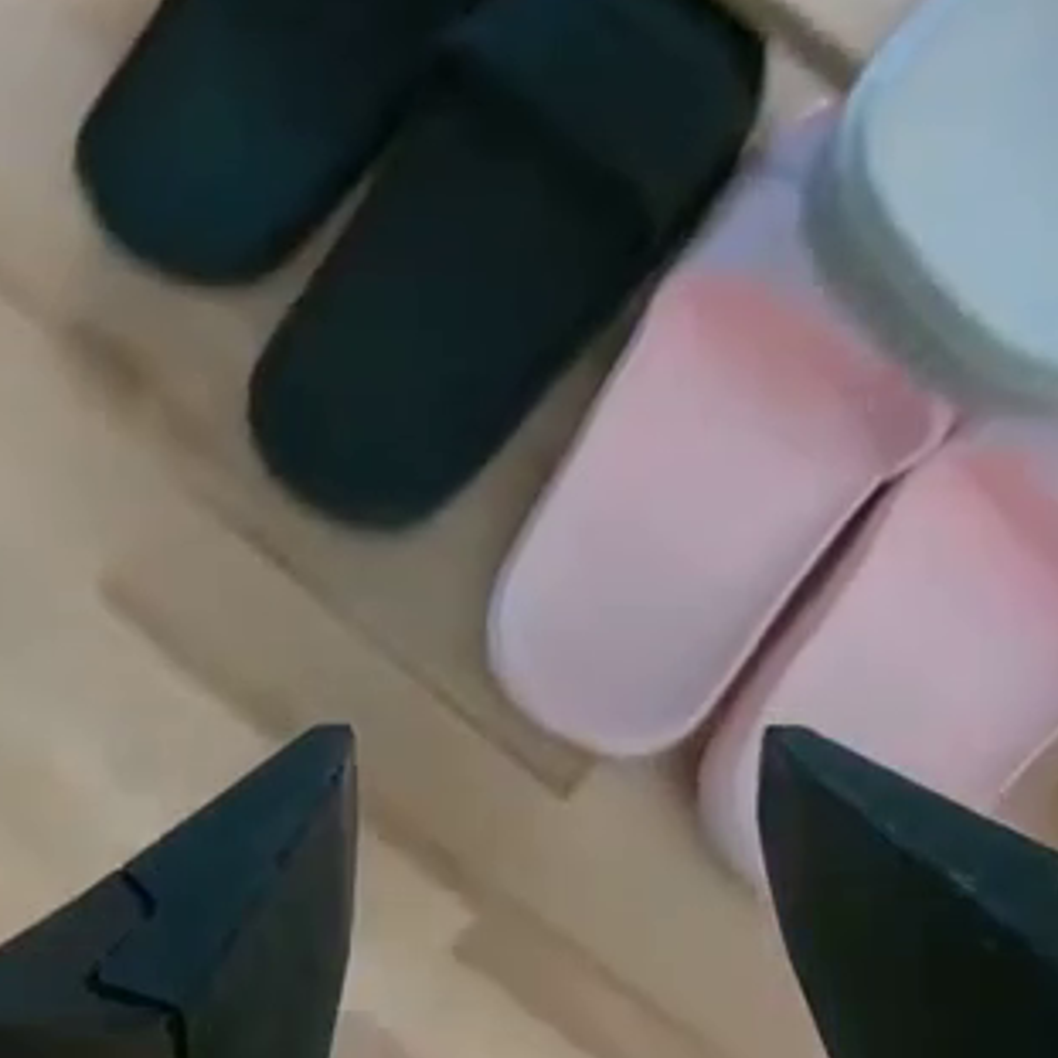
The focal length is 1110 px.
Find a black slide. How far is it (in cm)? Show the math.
Position in the image: (566, 147)
Edge pixels: (386, 162), (608, 319)
Size in the image = √((608 − 386)² + (319 − 162)²) = 272 px
Actual size ≈ 8.5 cm
Depth = focal length × actual size ÷ size in the image = 1110 × 8.5 ÷ 272 = 34.7 cm
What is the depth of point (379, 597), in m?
0.355
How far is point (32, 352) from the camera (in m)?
0.352
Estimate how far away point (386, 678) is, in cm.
35.2
